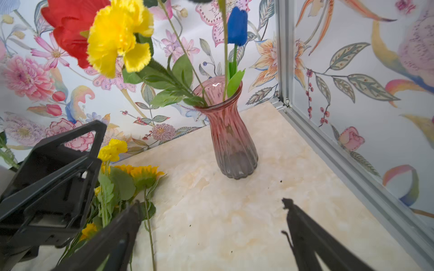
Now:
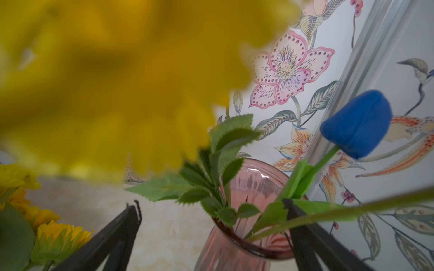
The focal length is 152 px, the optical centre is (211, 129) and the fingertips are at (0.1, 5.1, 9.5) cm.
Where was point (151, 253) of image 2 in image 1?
[193, 164]
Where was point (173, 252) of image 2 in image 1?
[205, 159]
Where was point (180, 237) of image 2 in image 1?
[207, 152]
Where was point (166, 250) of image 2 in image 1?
[201, 160]
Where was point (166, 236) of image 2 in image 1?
[199, 154]
